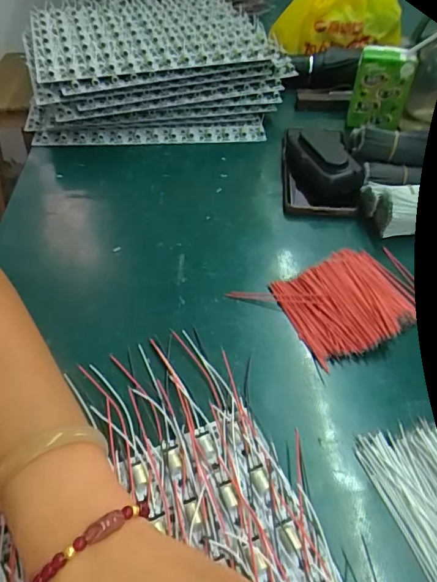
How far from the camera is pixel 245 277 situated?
385 millimetres

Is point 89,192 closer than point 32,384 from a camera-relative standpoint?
No

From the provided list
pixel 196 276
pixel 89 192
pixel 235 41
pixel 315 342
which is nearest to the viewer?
pixel 315 342

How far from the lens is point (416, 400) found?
1.016ft

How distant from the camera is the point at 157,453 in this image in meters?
0.28

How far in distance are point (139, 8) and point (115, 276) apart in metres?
0.44

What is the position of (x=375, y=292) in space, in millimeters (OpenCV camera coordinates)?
(132, 1, 357)

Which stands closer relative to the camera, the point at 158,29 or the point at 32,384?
the point at 32,384

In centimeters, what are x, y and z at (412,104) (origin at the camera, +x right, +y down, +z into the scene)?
(23.8, -22.9, 52.2)

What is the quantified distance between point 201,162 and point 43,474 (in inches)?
15.36

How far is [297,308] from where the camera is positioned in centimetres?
35.4

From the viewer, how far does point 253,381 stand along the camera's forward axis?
320 mm

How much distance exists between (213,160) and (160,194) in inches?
3.55

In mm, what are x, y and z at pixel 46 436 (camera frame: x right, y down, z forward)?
(-88, 74, 217)

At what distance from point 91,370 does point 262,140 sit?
36.6 centimetres

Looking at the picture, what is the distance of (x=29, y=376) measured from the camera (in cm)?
24.7

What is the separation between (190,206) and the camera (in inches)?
17.53

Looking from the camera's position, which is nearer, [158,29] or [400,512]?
[400,512]

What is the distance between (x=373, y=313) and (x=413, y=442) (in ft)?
0.33

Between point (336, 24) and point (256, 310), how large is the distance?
0.48m

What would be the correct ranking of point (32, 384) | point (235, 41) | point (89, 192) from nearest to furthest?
point (32, 384) → point (89, 192) → point (235, 41)

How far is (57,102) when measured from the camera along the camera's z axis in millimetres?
489

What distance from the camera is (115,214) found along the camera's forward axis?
17.27 inches
